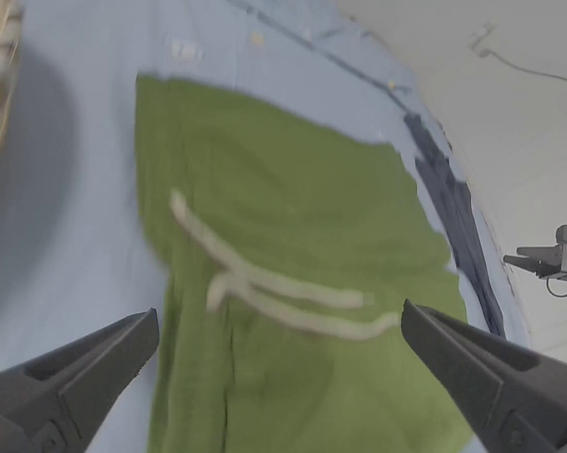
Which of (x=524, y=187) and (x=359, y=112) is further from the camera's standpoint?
(x=524, y=187)

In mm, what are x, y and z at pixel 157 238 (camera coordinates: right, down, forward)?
(-72, 9, 144)

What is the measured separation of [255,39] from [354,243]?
0.375m

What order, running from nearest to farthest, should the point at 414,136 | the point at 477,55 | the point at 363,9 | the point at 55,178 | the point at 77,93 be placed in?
1. the point at 55,178
2. the point at 77,93
3. the point at 414,136
4. the point at 477,55
5. the point at 363,9

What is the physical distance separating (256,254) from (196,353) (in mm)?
83

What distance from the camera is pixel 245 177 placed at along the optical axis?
0.633ft

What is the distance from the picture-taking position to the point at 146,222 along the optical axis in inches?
5.75

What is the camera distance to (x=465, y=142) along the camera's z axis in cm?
100.3

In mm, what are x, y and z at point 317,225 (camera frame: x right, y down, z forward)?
(30, -1, 231)

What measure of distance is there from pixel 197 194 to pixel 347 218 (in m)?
0.146

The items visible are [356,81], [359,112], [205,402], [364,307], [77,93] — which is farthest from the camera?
[356,81]

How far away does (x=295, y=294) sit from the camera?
0.677 feet

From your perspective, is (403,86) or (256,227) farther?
(403,86)

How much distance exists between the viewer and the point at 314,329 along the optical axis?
0.208 m

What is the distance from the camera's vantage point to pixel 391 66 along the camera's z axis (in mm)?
722

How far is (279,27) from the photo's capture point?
0.463m

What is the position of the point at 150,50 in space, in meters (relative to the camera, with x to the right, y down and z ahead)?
(-0.147, -0.187, 0.229)

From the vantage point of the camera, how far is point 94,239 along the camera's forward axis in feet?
0.477

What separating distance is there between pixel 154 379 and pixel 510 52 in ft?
5.104

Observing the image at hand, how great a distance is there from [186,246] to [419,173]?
1.914 ft

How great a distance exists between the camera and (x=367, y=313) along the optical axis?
0.259m

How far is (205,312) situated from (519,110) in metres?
1.315

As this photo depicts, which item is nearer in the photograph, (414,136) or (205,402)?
(205,402)
